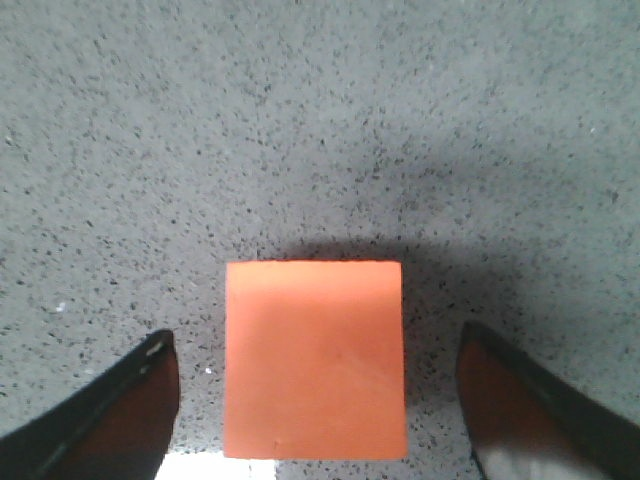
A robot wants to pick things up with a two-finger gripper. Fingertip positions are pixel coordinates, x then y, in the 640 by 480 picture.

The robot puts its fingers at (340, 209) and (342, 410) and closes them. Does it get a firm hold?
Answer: No

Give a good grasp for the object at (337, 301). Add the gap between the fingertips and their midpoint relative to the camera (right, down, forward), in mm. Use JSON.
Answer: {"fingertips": [[207, 357], [416, 355]], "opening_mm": 78, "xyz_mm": [-4, 47, 183]}

